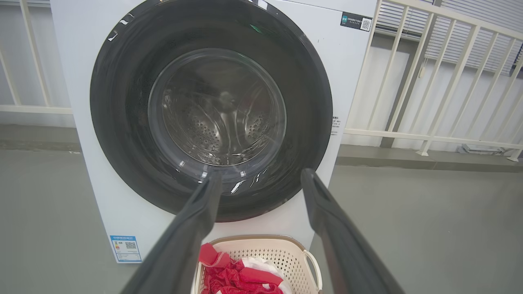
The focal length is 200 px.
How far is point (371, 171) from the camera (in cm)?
143.5
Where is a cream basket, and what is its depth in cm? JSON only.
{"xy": [276, 248], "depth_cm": 59.9}
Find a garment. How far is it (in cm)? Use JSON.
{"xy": [247, 276], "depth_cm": 54.2}
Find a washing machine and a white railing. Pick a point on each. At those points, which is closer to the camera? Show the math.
Washing machine: at (211, 82), depth ≈ 42.2 cm
White railing: at (436, 11), depth ≈ 118.2 cm
Comparison: 42.2 < 118.2
Answer: washing machine
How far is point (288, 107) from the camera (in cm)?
42.7
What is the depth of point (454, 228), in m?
0.935
